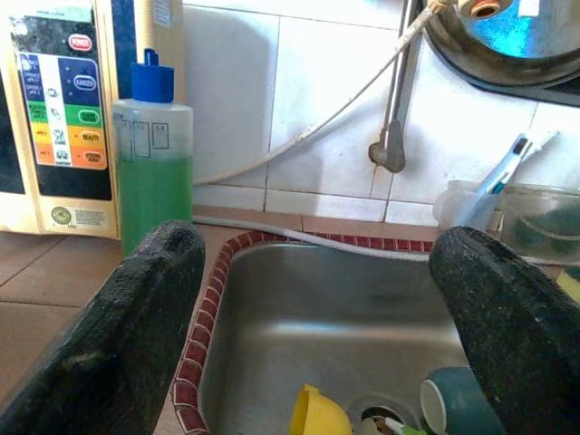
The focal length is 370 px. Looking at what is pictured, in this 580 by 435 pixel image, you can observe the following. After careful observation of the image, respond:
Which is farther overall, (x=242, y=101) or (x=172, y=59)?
(x=242, y=101)

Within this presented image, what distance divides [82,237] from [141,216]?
18.0 cm

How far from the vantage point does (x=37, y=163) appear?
1.107 ft

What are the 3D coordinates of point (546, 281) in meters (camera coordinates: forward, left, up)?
(0.072, -0.050, -0.013)

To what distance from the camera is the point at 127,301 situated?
0.212ft

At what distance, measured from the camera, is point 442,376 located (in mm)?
401

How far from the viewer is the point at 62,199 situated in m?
0.351

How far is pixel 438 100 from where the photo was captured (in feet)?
1.669

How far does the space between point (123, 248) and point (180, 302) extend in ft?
0.819

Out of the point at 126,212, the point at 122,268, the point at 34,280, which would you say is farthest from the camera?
the point at 34,280

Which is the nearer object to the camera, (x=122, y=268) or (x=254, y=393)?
(x=122, y=268)

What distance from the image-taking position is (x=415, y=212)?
0.569 m

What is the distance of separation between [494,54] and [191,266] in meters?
0.479

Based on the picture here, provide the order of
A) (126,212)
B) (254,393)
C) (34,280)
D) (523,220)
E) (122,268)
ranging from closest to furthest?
(122,268)
(126,212)
(34,280)
(254,393)
(523,220)

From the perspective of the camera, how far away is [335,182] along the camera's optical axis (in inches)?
21.56

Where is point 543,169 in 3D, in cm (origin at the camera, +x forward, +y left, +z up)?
(55.4, -38.1, 7.0)

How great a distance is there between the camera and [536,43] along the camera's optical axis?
417 mm

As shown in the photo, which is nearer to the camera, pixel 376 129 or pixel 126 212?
pixel 126 212

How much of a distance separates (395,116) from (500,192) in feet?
0.592

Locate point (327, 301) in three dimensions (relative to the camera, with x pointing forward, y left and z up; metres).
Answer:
(0.519, -0.049, -0.122)

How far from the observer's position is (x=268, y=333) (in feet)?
1.641

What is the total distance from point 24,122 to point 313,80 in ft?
1.082
